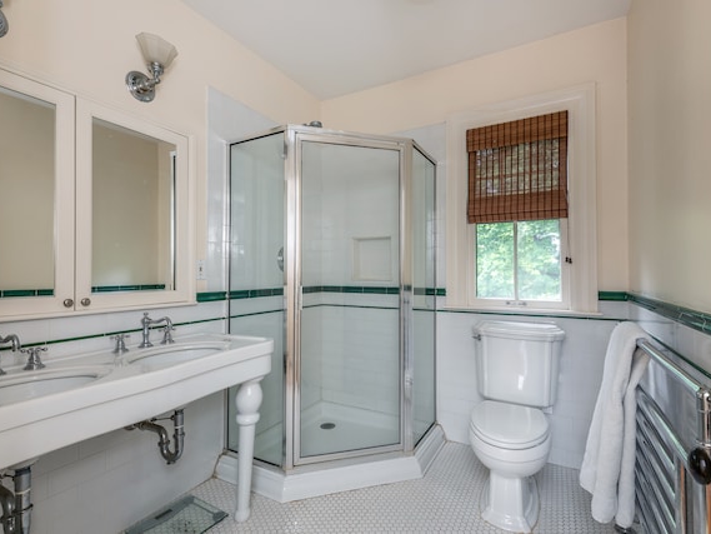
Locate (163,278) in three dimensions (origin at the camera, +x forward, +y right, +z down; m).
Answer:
(1.77, -0.93, 0.06)

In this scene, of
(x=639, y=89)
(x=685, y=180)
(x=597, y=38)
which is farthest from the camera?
(x=597, y=38)

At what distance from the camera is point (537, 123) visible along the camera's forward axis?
6.82ft

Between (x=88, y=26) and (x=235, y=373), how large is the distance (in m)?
1.53

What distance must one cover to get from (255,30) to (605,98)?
2011mm

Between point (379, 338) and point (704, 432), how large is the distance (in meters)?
1.70

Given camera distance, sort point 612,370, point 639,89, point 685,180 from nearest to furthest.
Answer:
point 685,180 → point 612,370 → point 639,89

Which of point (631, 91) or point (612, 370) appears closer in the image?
point (612, 370)

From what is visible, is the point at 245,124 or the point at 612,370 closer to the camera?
the point at 612,370

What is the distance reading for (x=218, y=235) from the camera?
204cm

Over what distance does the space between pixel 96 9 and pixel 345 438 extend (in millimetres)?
2339

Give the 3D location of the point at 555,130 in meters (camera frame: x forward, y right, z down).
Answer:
(2.03, 1.15, -0.78)

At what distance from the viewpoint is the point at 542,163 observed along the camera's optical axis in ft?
6.83

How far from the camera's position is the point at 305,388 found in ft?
6.64

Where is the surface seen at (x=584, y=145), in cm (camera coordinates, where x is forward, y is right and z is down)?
(199, 129, -68)

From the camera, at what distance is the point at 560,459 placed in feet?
6.76

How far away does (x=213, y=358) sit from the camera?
1402 mm

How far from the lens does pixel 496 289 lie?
2.27 metres

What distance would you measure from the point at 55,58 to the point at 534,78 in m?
2.37

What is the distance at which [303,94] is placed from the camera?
2705 millimetres

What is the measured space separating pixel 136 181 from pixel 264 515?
166cm

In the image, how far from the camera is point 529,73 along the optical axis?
216 cm
